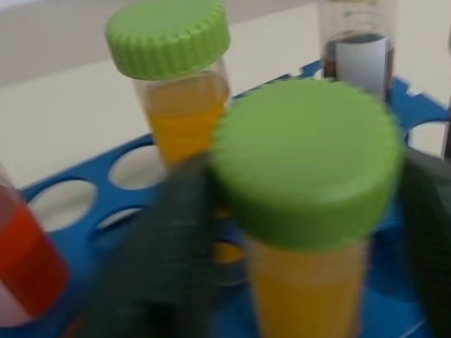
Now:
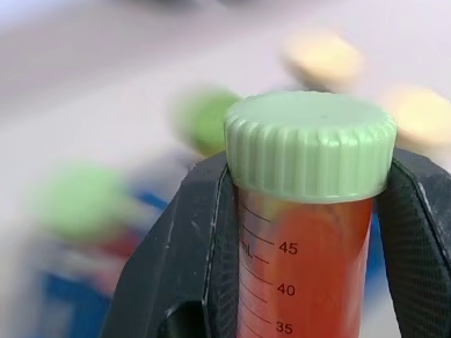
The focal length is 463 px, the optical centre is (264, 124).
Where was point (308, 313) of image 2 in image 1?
moved
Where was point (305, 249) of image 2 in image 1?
moved
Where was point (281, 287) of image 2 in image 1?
moved
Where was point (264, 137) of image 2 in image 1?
moved
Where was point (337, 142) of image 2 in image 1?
moved
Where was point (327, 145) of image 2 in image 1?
moved
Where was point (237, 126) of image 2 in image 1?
moved
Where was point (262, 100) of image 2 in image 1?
moved
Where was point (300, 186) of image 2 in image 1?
moved
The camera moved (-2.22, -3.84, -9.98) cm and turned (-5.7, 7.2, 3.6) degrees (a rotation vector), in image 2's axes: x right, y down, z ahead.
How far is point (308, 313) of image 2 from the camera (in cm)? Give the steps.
In image 1: it moved, so can't triangulate
Estimated depth ≈ 8.9 cm
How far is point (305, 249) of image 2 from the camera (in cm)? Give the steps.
In image 1: it moved, so can't triangulate
Estimated depth ≈ 8.3 cm
